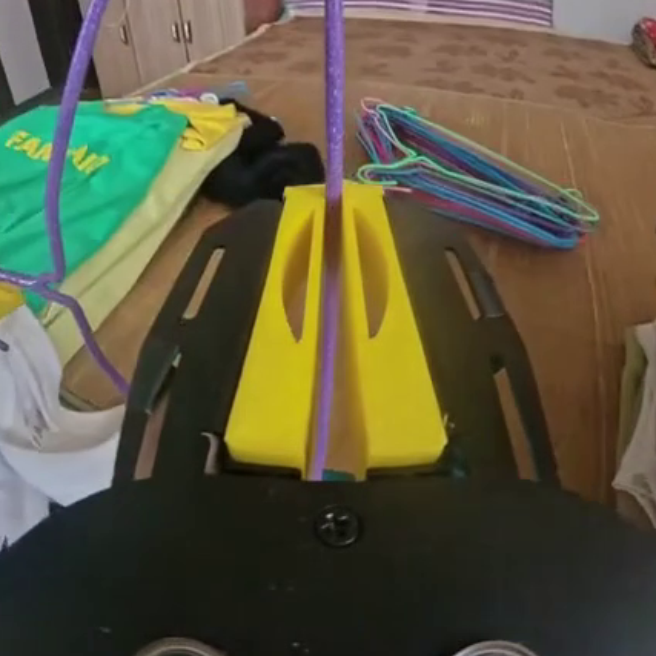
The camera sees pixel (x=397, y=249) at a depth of 9 centimeters.
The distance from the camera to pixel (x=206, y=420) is 7 centimeters.
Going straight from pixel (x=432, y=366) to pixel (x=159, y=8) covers 274 centimeters.
